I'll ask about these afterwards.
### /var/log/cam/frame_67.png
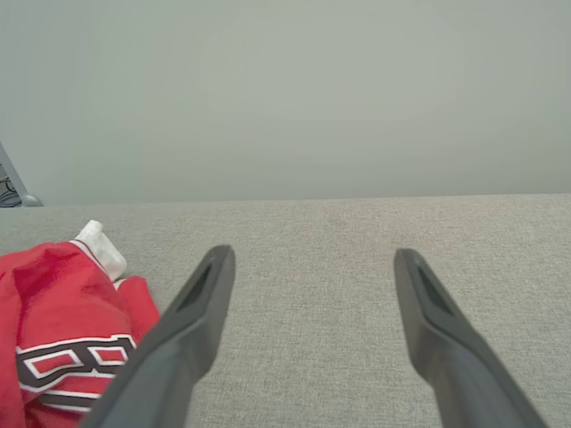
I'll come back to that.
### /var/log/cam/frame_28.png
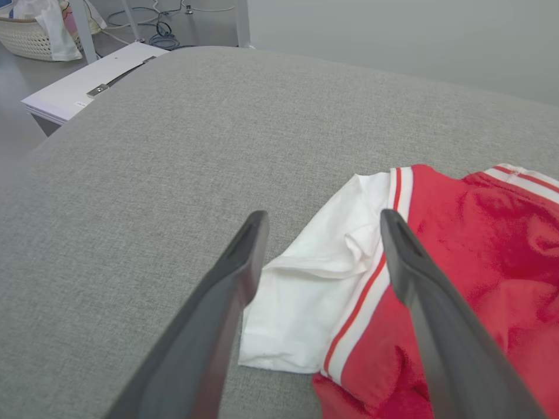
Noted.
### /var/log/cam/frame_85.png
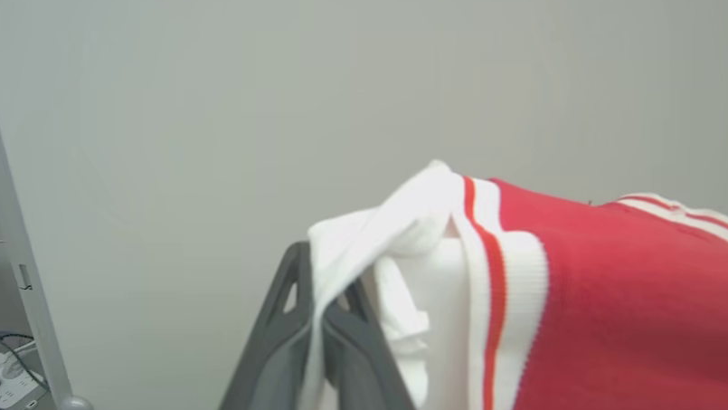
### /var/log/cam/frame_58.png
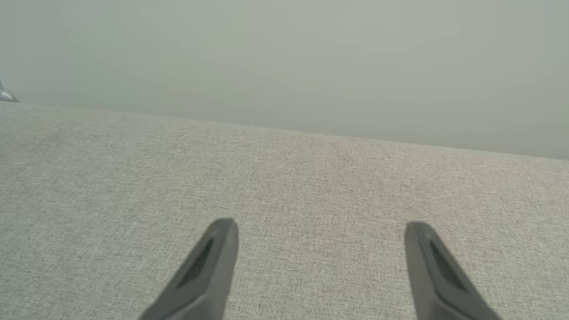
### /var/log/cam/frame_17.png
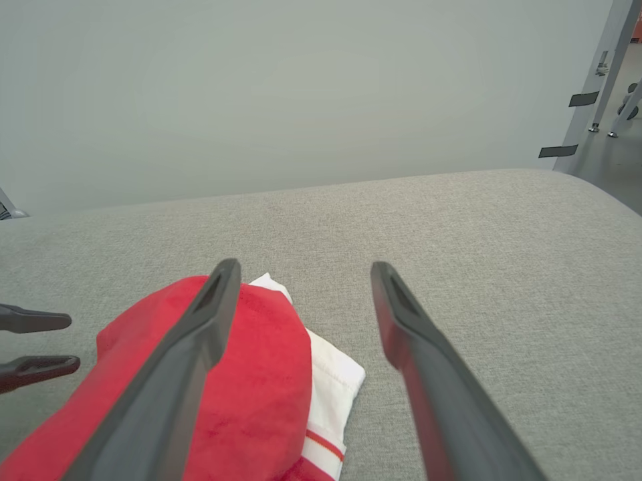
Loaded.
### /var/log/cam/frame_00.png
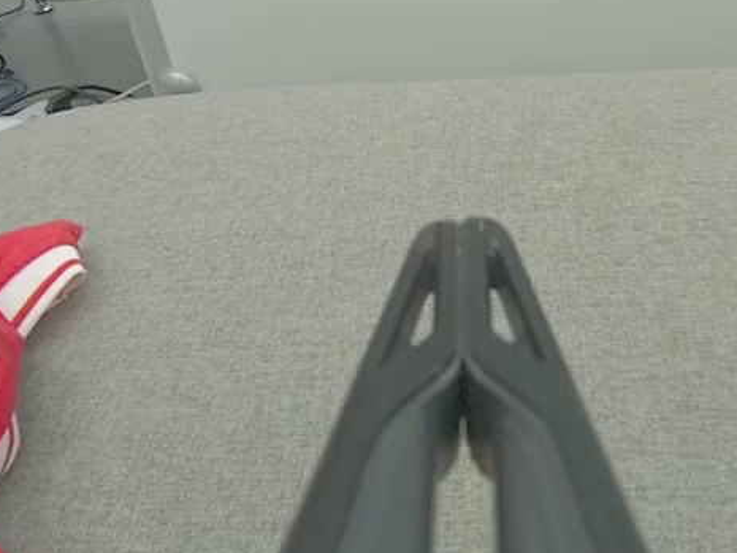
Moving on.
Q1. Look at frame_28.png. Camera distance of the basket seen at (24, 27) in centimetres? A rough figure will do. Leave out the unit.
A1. 97

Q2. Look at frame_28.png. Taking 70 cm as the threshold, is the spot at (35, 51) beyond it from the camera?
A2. yes

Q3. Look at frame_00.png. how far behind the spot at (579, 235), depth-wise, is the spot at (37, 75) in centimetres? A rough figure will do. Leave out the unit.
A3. 107

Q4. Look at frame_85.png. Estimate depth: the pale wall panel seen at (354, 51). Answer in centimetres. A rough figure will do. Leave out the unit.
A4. 38

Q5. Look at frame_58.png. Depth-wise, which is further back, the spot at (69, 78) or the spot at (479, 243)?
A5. spot at (69, 78)

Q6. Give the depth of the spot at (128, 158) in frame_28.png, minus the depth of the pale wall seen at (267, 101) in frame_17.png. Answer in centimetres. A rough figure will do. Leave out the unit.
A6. -31

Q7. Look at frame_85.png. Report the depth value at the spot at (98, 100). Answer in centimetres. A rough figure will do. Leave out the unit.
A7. 36

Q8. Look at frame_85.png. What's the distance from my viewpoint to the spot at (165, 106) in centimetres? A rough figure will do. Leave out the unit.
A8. 37

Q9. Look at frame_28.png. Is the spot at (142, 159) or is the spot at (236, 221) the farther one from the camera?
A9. spot at (142, 159)

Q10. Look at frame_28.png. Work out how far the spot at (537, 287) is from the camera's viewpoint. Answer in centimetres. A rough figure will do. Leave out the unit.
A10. 15

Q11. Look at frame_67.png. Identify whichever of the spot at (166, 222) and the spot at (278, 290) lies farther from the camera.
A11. spot at (166, 222)

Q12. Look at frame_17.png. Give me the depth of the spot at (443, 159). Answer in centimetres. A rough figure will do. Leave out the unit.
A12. 64

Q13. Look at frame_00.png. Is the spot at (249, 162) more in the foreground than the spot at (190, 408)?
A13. no

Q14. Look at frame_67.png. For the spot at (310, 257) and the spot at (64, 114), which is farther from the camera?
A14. spot at (64, 114)

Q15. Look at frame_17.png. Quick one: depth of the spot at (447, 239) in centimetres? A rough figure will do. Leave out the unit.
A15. 33

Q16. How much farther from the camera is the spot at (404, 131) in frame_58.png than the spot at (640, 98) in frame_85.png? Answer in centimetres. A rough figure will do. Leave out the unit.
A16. 23

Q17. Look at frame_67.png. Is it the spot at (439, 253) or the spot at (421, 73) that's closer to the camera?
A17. spot at (439, 253)

